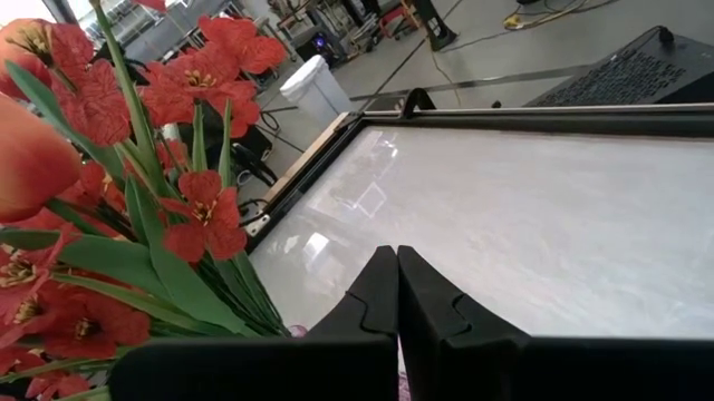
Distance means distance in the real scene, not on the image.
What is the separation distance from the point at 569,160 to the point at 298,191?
51.0cm

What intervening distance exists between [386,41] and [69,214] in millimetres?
4787

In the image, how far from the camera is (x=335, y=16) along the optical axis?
4.65 m

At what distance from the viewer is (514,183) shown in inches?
16.12

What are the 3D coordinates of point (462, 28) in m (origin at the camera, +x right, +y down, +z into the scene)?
(0.917, -1.590, 3.254)

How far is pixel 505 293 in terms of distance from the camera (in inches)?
12.80

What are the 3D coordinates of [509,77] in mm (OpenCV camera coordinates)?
(926, -790, 2246)

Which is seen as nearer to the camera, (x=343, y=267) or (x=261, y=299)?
(x=261, y=299)

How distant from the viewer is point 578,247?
0.31 meters

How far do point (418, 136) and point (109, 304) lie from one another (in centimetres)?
53.9

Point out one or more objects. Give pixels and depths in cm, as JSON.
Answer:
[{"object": "orange tulip bud", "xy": [28, 156], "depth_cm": 11.5}]

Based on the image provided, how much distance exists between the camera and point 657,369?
0.03 meters

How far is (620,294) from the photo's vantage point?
10.49 inches

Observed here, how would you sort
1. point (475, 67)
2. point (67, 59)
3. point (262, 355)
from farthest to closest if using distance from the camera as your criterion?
1. point (475, 67)
2. point (67, 59)
3. point (262, 355)

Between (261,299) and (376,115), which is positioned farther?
(376,115)

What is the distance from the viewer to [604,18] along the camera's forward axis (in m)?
2.06

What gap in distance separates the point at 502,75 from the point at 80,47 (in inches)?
100.02

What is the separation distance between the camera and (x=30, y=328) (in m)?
0.13
